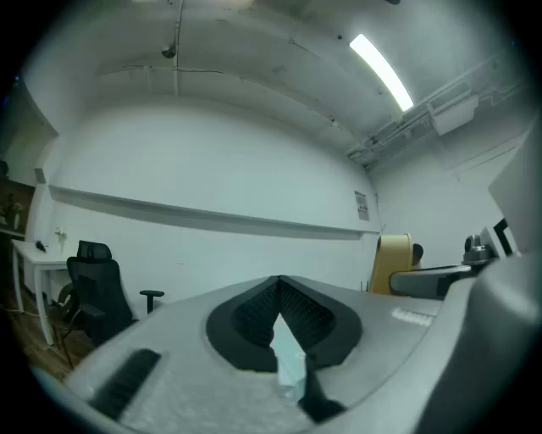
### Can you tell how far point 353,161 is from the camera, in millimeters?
2501 millimeters.

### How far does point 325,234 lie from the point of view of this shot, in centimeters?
182.4 centimeters.

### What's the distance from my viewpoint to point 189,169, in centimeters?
111.0 centimeters.

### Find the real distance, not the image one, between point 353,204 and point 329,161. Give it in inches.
34.6 inches.

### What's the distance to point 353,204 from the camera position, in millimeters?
2055 millimeters.

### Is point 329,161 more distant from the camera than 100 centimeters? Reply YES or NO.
YES.

